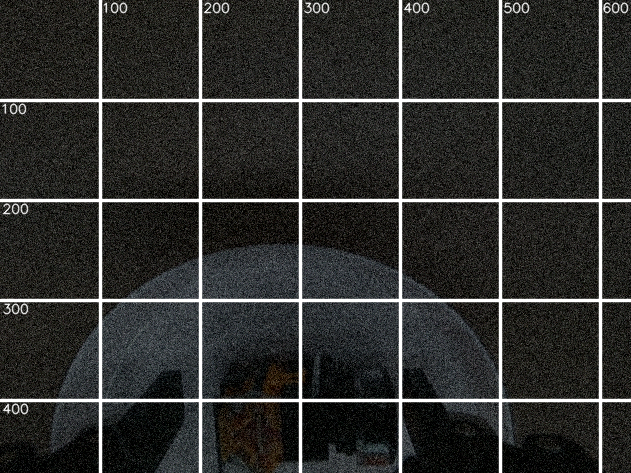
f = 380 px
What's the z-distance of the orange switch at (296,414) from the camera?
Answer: Approx. 5.4 inches
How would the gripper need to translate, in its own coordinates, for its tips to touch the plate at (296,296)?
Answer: 0.1 inches right, 1.5 inches up, 0.2 inches back
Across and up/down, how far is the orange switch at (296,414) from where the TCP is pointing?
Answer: 0.1 inches right, 0.0 inches down
